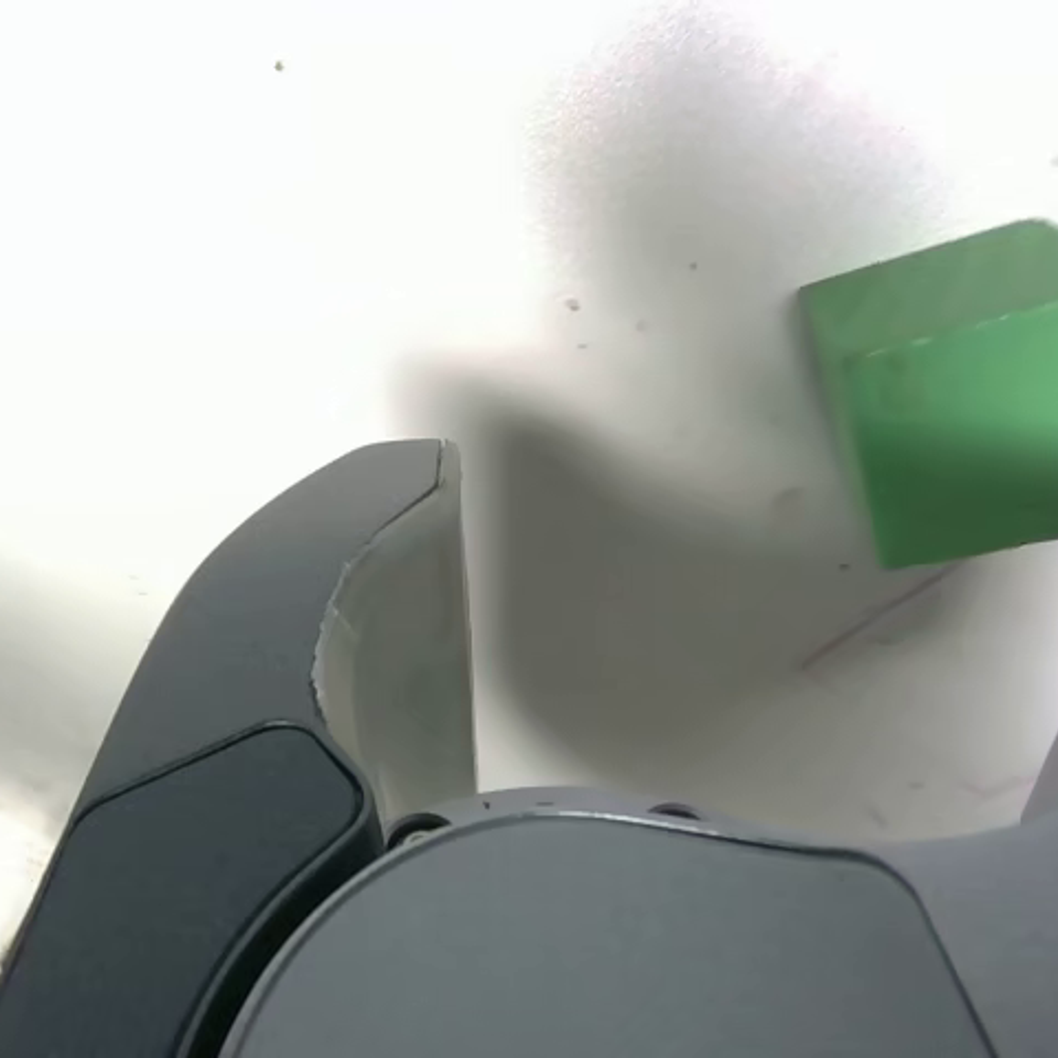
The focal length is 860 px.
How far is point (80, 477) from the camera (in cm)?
21.9
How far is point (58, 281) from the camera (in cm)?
19.2
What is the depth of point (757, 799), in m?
0.23
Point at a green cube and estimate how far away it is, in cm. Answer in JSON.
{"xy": [981, 358], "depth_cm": 12.7}
